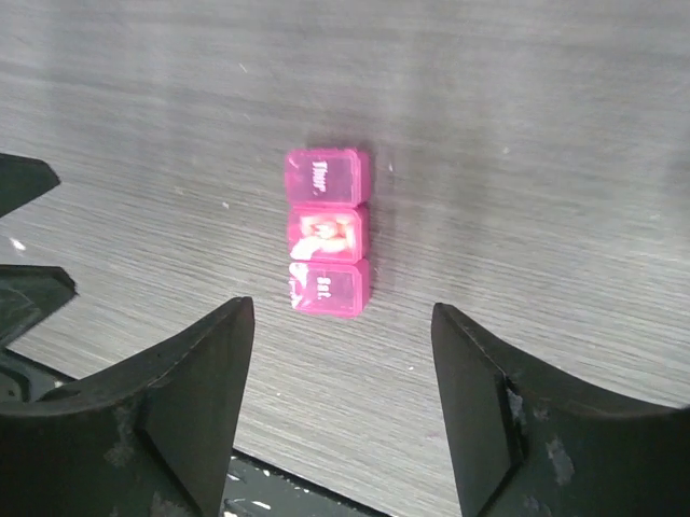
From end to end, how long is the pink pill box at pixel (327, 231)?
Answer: approximately 0.042 m
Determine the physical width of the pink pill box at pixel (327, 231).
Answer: approximately 0.027 m
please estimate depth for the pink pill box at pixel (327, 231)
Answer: approximately 0.237 m
